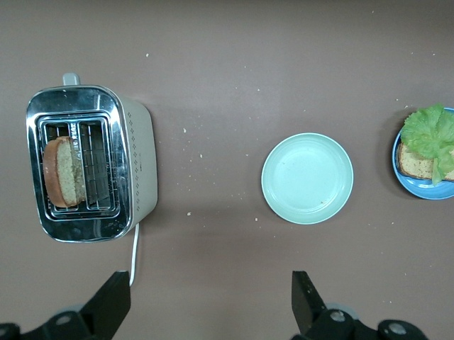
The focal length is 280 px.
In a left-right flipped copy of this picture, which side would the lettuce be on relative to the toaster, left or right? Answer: Left
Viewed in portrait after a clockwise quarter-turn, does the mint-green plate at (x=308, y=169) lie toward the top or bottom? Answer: Bottom
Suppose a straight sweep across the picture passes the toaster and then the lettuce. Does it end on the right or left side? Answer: Right
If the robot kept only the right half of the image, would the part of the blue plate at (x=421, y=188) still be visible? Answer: Yes
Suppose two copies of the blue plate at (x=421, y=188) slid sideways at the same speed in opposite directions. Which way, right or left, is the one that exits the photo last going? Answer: Left
